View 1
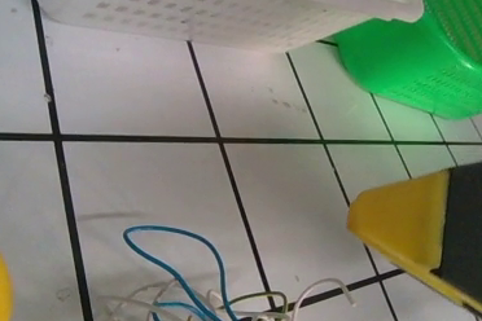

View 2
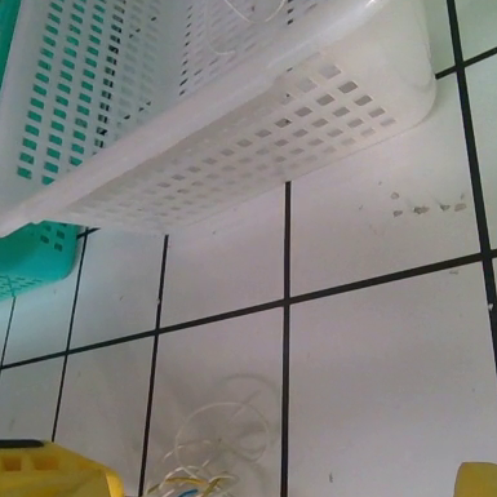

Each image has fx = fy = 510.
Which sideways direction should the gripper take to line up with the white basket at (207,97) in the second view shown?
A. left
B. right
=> A
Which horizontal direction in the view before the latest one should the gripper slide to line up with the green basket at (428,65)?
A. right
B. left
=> A
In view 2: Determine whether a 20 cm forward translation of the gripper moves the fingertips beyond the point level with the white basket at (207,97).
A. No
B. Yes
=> B
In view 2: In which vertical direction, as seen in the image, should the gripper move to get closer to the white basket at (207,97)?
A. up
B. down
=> A
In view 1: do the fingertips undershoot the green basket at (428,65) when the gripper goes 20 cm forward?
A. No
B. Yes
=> B
